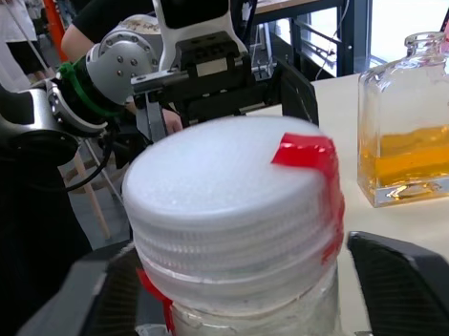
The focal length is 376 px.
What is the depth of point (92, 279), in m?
0.074
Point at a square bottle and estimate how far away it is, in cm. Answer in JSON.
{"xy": [422, 119], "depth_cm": 32.3}
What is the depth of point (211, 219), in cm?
6.2
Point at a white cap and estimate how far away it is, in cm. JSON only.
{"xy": [231, 200], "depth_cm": 6.2}
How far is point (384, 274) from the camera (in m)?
0.082
